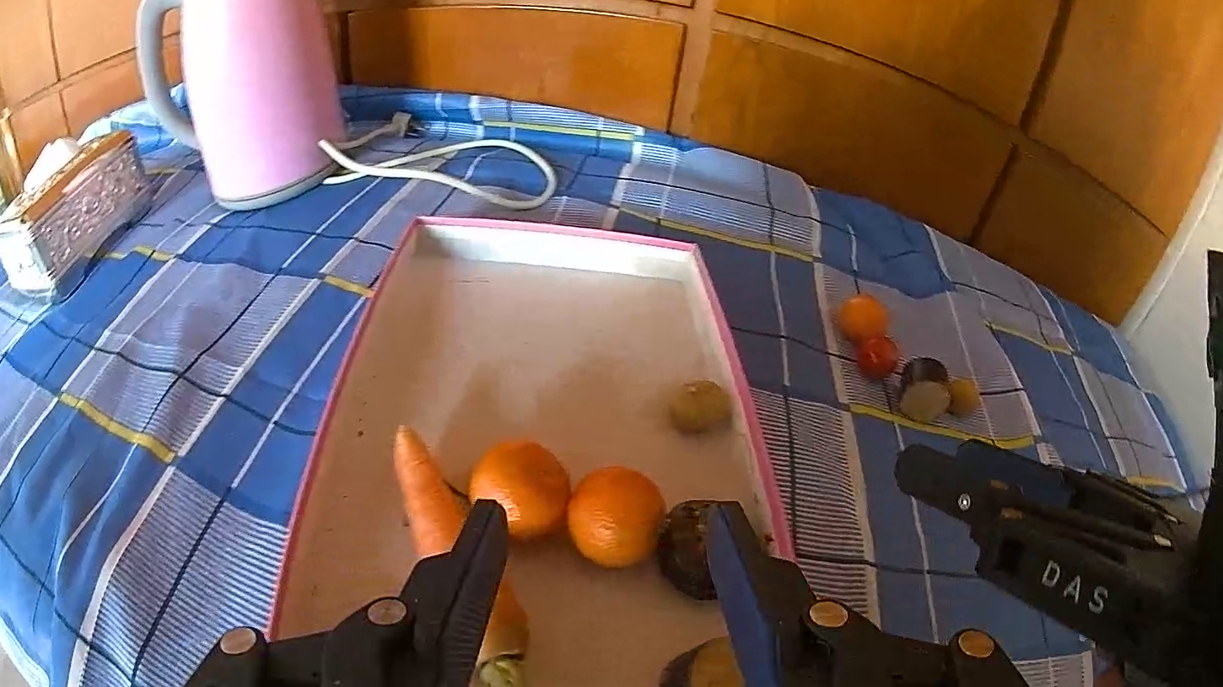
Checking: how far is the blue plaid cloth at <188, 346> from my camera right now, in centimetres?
24.7
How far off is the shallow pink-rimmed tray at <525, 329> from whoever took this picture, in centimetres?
29.2
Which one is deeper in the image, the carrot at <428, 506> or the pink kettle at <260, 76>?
pink kettle
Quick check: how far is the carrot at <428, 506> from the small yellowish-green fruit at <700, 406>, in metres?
0.135
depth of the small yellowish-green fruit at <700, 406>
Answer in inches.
9.8
